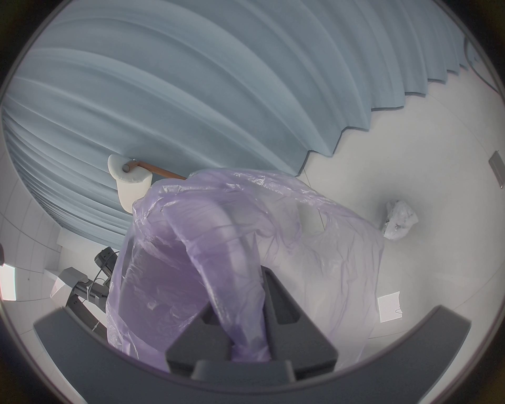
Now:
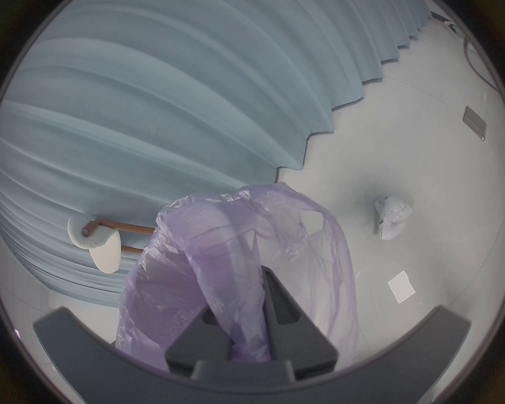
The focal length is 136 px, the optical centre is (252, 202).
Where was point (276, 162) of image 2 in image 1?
[309, 144]
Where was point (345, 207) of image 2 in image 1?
[361, 200]
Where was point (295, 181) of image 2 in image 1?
[322, 167]
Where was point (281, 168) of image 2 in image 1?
[312, 152]
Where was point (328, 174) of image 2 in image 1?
[353, 168]
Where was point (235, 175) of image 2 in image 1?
[270, 147]
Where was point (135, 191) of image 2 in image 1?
[178, 143]
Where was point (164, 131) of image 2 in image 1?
[217, 94]
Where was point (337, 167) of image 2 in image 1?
[363, 163]
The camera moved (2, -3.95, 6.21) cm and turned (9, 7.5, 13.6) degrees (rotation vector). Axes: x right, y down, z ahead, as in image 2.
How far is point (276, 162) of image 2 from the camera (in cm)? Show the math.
In image 1: (309, 144)
Lens distortion: too large to triangulate
Depth by eye ~ 56.7 cm
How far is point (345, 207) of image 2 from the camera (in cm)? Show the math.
In image 1: (361, 200)
Lens distortion: too large to triangulate
Depth by eye ~ 40.5 cm
